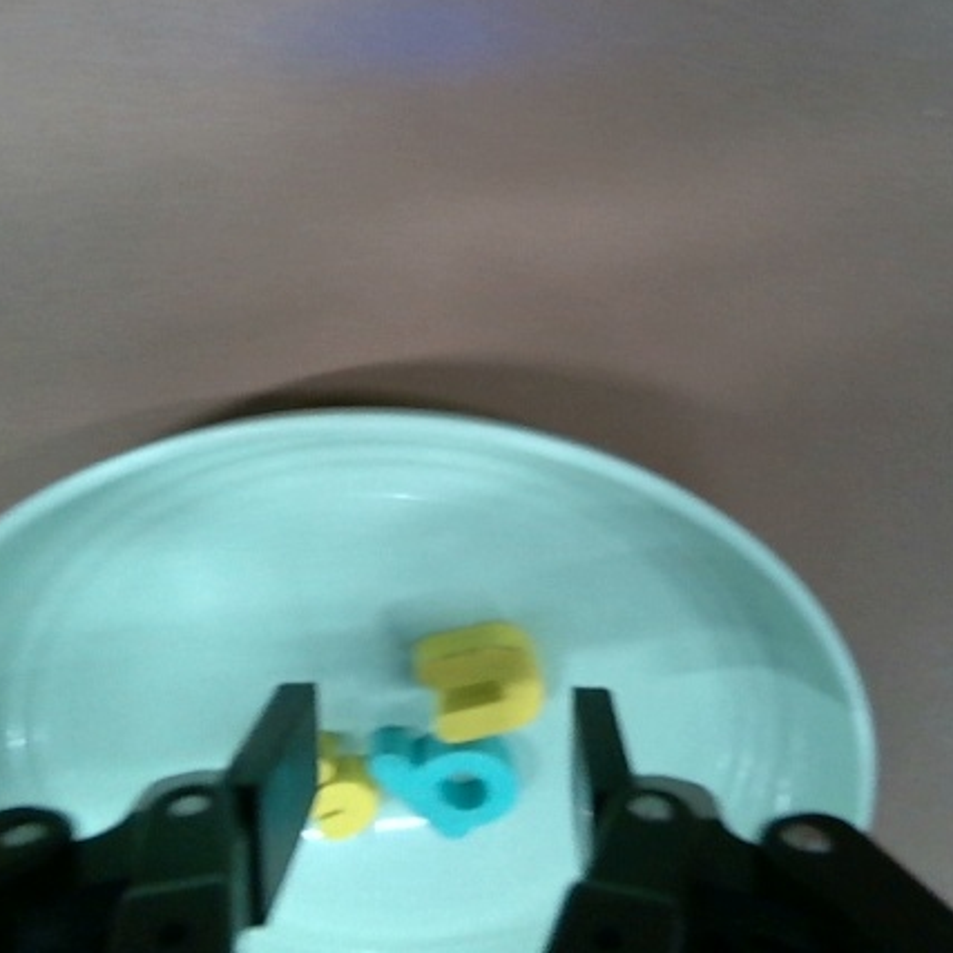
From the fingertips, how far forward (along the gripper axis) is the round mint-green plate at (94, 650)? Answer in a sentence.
The forward distance from the fingertips along the gripper's axis to the round mint-green plate at (94, 650) is 1.2 cm.

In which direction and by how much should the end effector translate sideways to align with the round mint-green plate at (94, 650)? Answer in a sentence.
I need to move sideways to line up with the round mint-green plate at (94, 650), and the move is 7.2 cm to the left.

